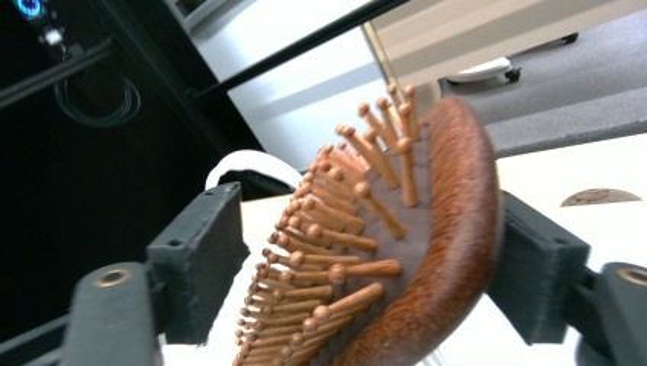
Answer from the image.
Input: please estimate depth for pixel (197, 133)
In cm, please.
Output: Roughly 141.5 cm.
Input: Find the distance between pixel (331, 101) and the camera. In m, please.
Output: Roughly 1.432 m.
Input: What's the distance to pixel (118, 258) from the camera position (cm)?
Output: Roughly 122.5 cm.
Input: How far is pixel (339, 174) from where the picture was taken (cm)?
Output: Roughly 7.4 cm.
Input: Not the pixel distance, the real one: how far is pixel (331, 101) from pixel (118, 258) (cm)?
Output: Roughly 104.1 cm.
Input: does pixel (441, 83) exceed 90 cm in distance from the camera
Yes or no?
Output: Yes.
